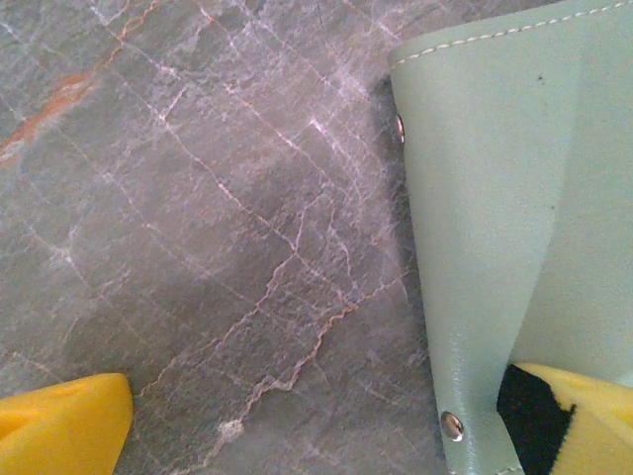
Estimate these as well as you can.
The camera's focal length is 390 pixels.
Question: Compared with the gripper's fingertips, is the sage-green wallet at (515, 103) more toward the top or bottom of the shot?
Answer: Top

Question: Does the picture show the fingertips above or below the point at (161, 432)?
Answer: Above

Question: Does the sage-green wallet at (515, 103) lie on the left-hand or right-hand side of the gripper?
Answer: Right

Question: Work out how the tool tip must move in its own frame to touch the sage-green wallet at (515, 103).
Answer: Right: 4.1 cm; up: 6.2 cm; forward: 1.6 cm

